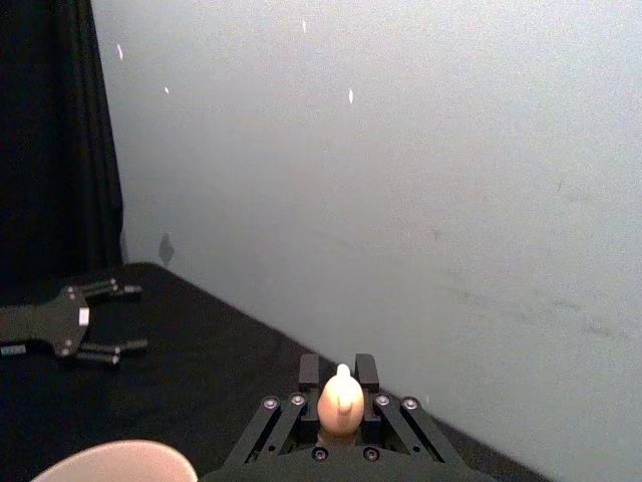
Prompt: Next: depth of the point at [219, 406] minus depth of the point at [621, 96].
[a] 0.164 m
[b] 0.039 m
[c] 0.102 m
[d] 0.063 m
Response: [a] 0.164 m

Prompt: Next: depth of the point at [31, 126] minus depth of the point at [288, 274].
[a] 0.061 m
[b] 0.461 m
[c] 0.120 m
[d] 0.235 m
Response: [d] 0.235 m

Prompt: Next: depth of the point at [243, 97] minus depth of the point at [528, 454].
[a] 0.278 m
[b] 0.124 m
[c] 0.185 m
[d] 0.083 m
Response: [c] 0.185 m

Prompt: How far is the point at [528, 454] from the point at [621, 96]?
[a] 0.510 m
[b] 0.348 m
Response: [b] 0.348 m

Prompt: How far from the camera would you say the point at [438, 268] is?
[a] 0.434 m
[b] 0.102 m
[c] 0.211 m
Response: [a] 0.434 m

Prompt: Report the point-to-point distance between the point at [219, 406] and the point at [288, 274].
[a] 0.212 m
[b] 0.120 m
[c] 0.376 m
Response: [a] 0.212 m

